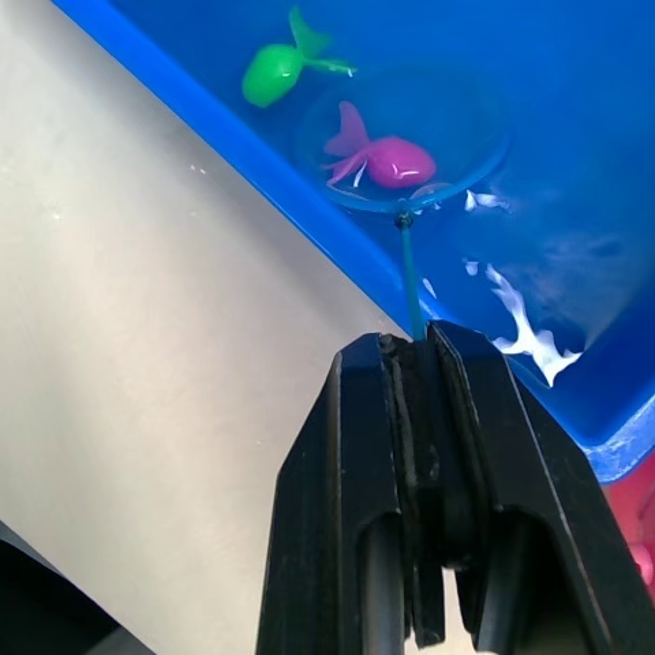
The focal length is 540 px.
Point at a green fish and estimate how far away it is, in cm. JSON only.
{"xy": [277, 64], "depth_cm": 18.2}
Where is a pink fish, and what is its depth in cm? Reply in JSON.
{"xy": [395, 163], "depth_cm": 17.7}
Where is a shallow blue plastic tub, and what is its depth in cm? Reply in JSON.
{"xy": [647, 232], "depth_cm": 17.4}
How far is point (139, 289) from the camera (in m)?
0.222
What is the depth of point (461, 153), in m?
0.185
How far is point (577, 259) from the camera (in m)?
0.177
